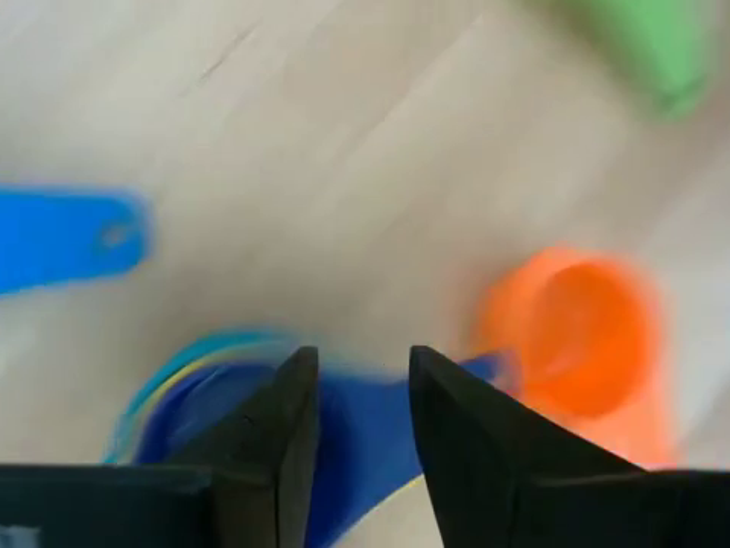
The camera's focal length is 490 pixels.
Q1. How big a vertical shift, in the gripper frame, aims the gripper at the dark blue cup at pixel [349, 442] in meters? Roughly is fine.
A1. Down: 0.05 meters.

Q2. What is the projected distance from the fingertips to the dark blue cup at pixel [349, 442] along the approach direction in meters? Roughly is fine.
A2. 0.04 meters.

